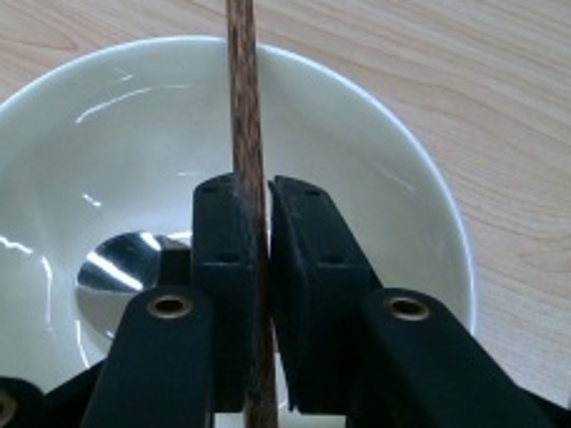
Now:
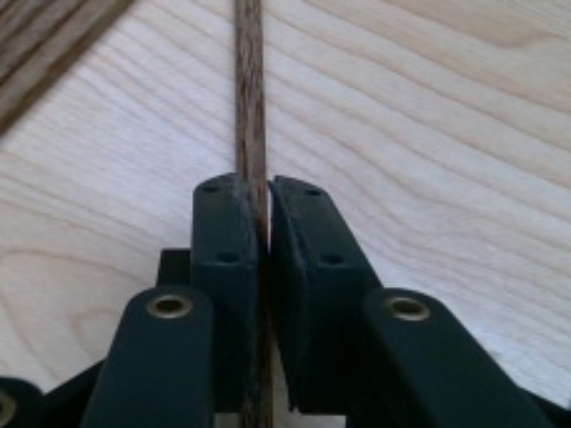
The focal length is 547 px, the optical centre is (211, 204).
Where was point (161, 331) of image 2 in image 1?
on the gripper
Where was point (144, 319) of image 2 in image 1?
on the gripper
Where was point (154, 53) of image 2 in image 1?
out of view
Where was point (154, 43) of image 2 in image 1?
out of view
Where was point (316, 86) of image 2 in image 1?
out of view
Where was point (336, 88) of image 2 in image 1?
out of view
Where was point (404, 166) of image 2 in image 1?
out of view
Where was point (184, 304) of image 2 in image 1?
on the gripper
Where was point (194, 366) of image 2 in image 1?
on the gripper
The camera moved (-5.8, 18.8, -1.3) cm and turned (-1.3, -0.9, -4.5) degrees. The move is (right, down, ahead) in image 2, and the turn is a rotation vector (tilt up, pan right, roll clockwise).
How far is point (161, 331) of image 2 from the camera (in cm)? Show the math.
In image 1: it moves with the camera, so can't triangulate
Estimated depth ≈ 6.8 cm
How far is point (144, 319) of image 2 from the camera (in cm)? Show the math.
In image 1: it moves with the camera, so can't triangulate
Estimated depth ≈ 7.0 cm
